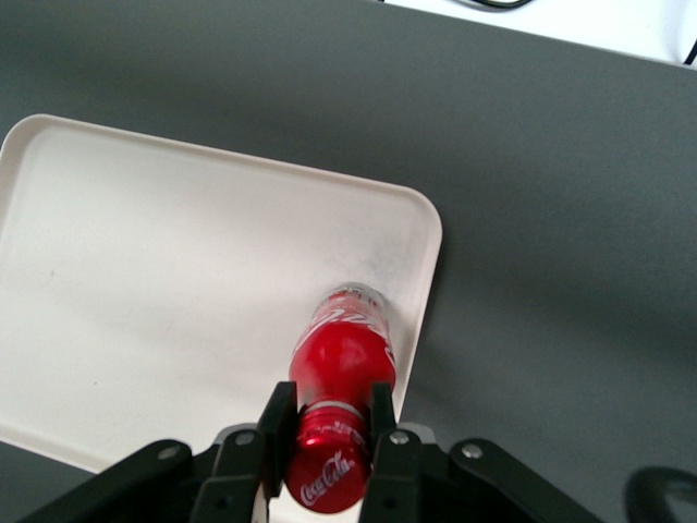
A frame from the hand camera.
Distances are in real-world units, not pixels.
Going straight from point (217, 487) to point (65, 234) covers 0.353 metres.
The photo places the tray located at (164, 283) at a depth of 0.338 metres.
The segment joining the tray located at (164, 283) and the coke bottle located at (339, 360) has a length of 0.229 metres.
